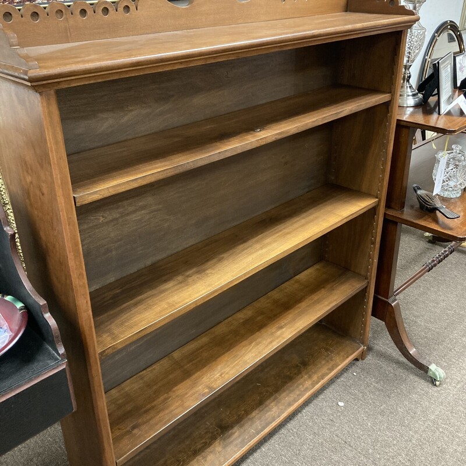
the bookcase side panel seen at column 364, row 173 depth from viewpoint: 2.51 m
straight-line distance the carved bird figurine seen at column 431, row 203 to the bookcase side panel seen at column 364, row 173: 0.24 m
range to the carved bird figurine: 2.53 m
